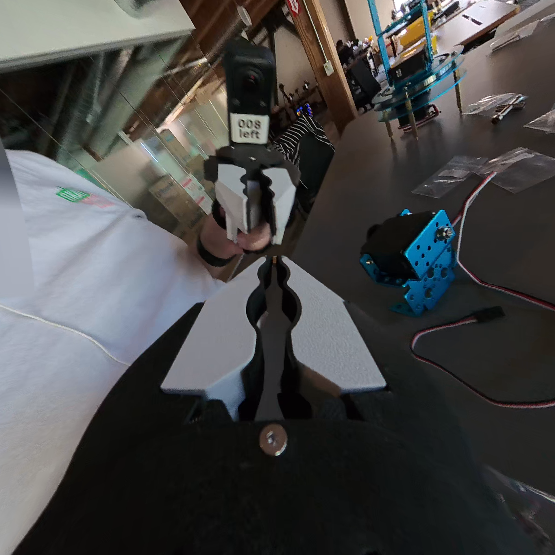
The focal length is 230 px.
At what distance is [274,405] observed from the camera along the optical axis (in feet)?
0.624

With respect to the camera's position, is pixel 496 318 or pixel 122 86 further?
pixel 122 86

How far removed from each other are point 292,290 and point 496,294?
0.149m

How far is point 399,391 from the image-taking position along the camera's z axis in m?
0.063

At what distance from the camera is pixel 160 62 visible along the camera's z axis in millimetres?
3322

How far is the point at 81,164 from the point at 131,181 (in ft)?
9.091

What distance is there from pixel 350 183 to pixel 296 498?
423 millimetres

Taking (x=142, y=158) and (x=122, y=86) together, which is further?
(x=122, y=86)

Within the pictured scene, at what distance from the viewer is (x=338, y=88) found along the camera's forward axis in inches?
117.10

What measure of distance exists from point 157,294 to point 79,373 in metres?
0.091

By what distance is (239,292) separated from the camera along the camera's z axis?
0.101m

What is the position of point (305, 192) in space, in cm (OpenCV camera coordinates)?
(22.5, -68.3, 188.1)

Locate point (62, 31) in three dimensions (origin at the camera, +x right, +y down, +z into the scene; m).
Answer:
(-1.792, -2.057, 1.944)

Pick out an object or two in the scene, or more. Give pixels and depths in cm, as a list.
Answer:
- blue bracket [414,264]: 14.4 cm
- dark tabletop [375,186]: 34.2 cm

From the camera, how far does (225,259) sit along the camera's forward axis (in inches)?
13.50

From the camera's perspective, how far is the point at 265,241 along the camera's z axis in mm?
275

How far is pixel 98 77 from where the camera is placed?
285.1 cm

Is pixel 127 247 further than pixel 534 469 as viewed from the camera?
Yes
